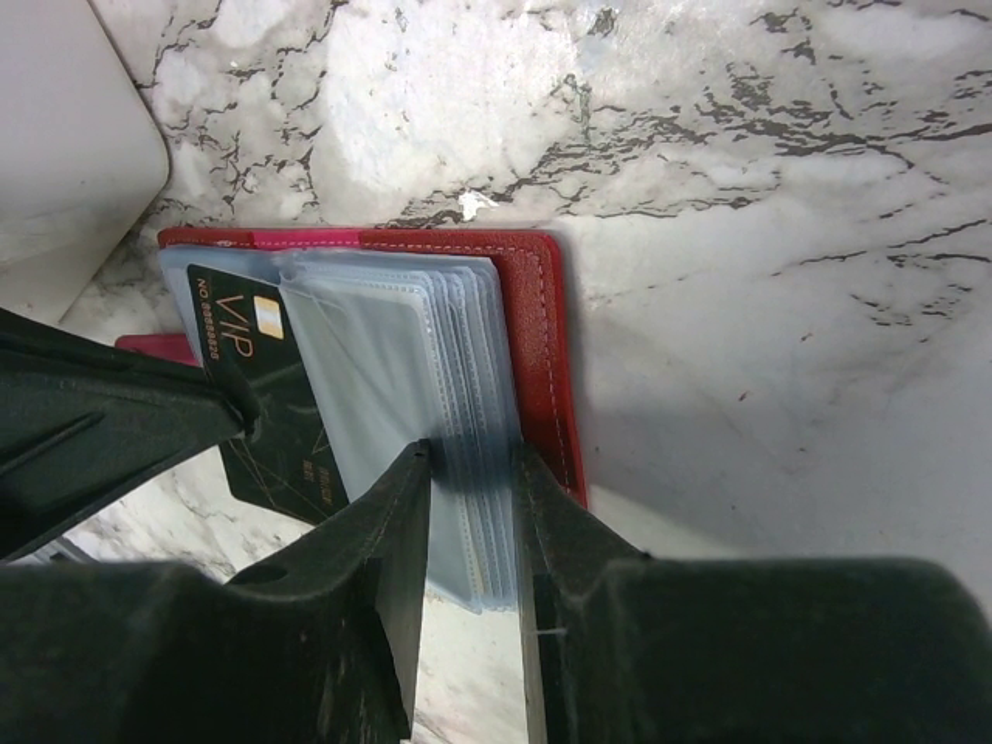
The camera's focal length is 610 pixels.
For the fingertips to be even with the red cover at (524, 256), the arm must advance 2 cm.
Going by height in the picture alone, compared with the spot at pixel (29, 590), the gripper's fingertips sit higher.
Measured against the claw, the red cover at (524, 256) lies right.
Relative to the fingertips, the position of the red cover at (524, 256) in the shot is higher.
